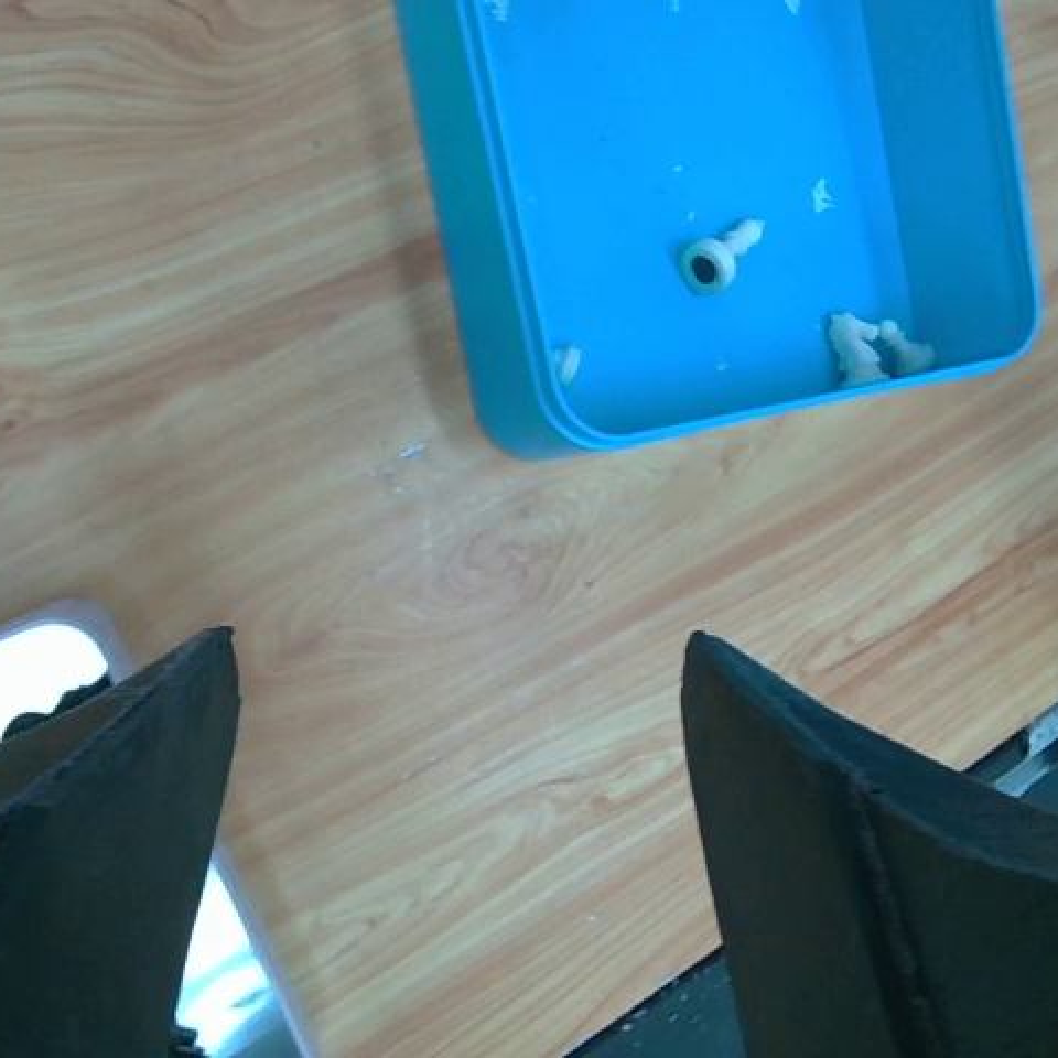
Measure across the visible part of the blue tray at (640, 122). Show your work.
True size ≈ 19.3 cm
Edges: (444, 234), (1017, 141)
Size in pixels = √((1017 − 444)² + (234 − 141)²) = 580 px
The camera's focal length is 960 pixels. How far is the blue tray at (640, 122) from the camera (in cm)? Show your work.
Distance = focal length × true size / size in pixels = 960 × 19.3 / 580 = 31.9 cm
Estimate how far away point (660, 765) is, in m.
0.340
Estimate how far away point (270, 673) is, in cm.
29.6
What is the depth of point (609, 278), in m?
0.328
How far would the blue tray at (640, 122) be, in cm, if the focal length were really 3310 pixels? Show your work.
Distance = focal length × true size / size in pixels = 3310 × 19.3 / 580 = 110.1 cm
